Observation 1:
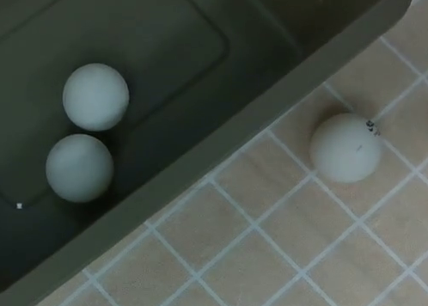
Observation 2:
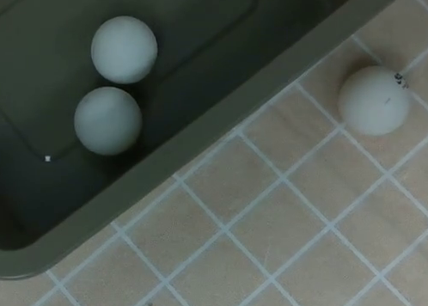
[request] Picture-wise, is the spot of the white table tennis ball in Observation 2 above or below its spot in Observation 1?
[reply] Above.
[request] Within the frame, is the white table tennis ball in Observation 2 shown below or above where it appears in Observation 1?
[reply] Above.
